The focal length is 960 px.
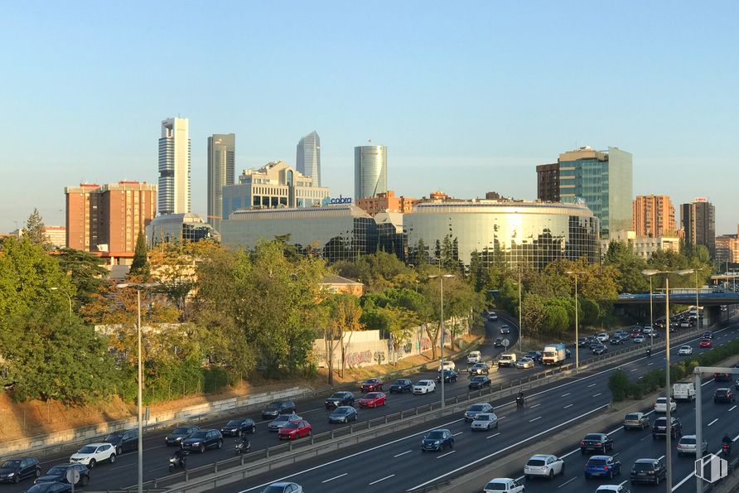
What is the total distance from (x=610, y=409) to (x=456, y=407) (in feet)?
40.5

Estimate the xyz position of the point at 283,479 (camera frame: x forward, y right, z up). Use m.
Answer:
(52.53, -4.72, -12.80)

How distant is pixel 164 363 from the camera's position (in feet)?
261

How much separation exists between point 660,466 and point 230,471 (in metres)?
23.1

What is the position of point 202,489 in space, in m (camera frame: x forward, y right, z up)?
(49.12, -8.59, -12.49)

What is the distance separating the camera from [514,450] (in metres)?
59.6

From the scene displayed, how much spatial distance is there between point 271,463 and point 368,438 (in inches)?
481

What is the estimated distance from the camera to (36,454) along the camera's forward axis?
62.7 metres

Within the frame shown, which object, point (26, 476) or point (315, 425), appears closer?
point (26, 476)

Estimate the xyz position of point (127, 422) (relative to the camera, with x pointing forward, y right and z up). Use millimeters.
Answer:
(73438, -18632, -13568)

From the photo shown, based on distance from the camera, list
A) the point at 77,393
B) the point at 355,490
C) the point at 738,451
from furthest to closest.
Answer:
1. the point at 77,393
2. the point at 738,451
3. the point at 355,490

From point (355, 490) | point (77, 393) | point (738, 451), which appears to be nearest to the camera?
point (355, 490)

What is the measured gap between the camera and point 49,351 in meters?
71.8

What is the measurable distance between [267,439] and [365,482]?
693 inches

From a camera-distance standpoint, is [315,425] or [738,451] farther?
[315,425]

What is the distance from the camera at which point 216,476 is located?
5034cm

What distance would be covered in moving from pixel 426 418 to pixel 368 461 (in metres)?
16.7

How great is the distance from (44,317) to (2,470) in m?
21.6

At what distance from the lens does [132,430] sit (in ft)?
214

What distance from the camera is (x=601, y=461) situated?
51875mm

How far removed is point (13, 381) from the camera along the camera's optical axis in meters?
69.9

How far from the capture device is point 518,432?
6825 centimetres
